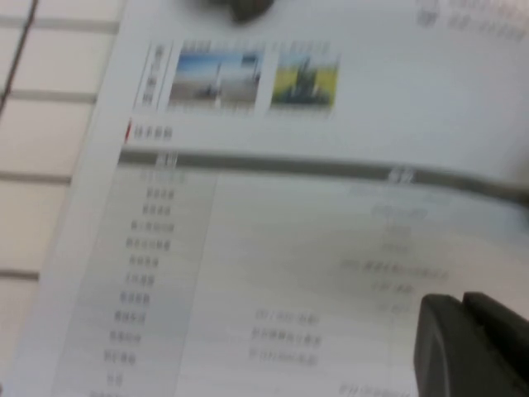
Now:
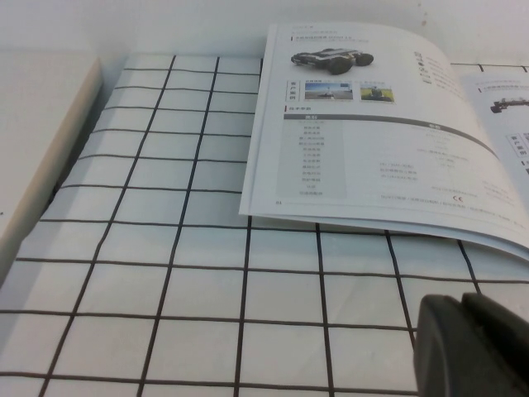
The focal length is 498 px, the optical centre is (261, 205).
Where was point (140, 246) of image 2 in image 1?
out of view
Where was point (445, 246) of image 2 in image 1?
out of view
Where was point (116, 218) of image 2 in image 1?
out of view
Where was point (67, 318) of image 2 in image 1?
out of view
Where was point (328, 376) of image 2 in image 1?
out of view
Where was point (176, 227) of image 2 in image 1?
out of view
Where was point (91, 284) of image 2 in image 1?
out of view
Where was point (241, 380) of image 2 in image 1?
out of view
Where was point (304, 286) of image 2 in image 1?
out of view
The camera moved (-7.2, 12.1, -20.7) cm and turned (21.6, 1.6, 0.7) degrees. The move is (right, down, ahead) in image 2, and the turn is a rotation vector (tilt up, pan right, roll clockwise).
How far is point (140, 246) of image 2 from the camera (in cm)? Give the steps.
In image 1: out of view, so can't triangulate
Depth ≈ 33.6 cm
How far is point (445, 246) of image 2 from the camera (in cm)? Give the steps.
In image 1: out of view, so can't triangulate
Depth ≈ 34.2 cm
